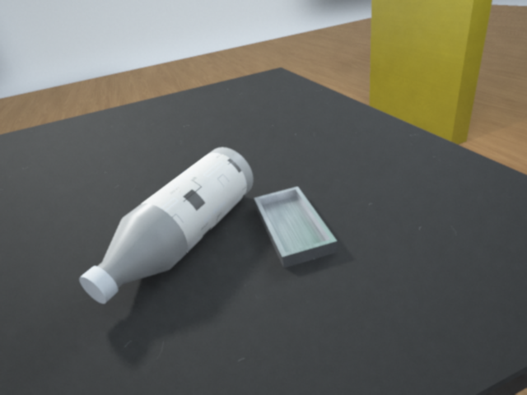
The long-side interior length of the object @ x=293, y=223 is 4 inches.
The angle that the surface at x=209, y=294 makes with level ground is 0°.
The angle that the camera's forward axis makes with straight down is 57°.
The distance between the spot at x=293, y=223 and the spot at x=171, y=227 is 5 inches.
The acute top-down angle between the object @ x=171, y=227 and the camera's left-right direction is 60°.
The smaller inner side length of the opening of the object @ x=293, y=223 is 2 inches.
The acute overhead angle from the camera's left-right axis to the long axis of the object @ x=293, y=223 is 75°.
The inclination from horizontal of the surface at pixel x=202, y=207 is 66°.
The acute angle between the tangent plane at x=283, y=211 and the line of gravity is 90°.
